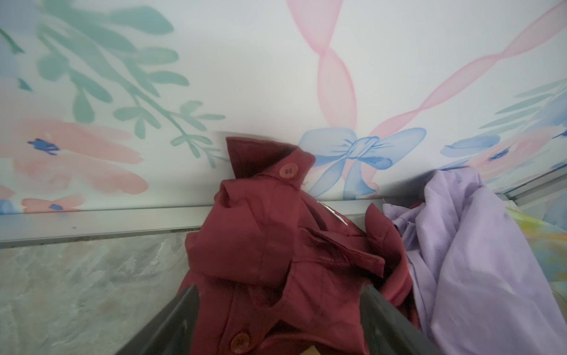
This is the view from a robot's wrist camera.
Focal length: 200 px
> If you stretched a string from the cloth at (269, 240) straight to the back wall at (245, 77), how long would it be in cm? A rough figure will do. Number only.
9
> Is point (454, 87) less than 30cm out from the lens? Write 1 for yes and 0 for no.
1
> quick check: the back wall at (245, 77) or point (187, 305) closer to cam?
point (187, 305)
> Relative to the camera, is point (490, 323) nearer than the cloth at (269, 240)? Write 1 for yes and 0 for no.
0
